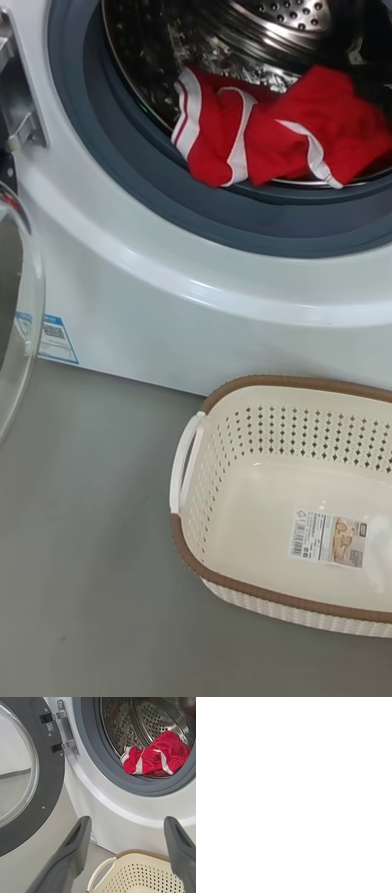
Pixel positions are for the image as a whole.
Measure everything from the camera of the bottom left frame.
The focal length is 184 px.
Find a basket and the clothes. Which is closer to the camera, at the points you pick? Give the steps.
Basket: at (136, 882), depth ≈ 54.0 cm
Clothes: at (157, 756), depth ≈ 45.5 cm
Comparison: 45.5 < 54.0
Closer to the camera: clothes
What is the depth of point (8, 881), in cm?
64.1
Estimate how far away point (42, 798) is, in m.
0.499
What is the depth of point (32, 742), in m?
0.439
